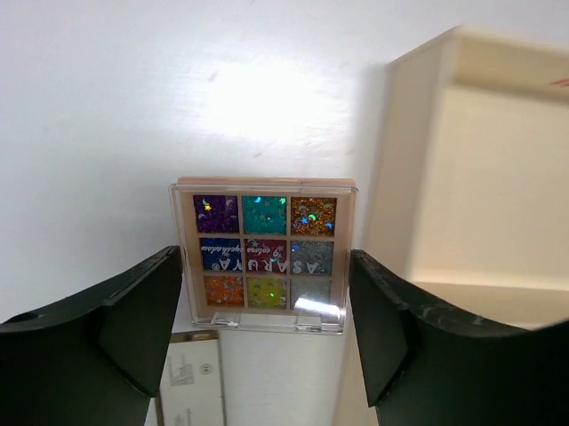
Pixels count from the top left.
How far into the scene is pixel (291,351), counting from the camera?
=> 0.282 m
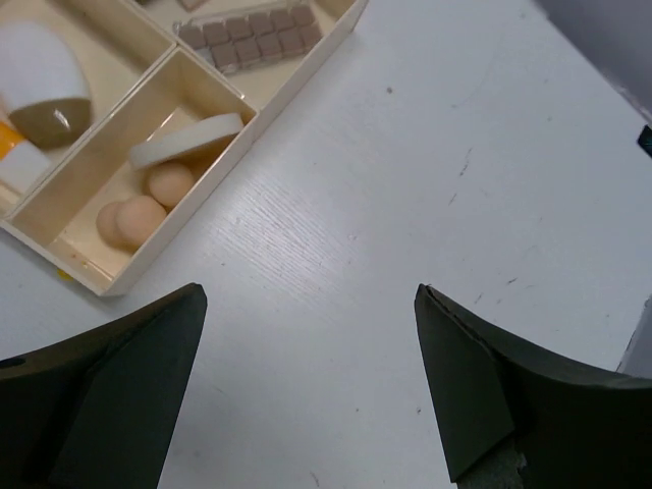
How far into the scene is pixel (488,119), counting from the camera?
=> 0.431 m
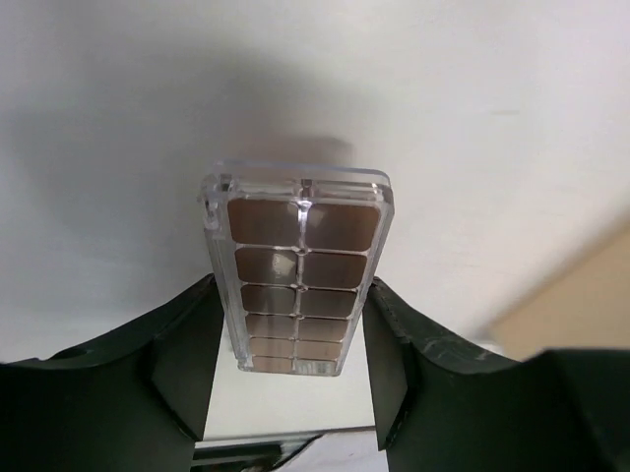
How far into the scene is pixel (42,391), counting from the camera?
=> 0.048 m
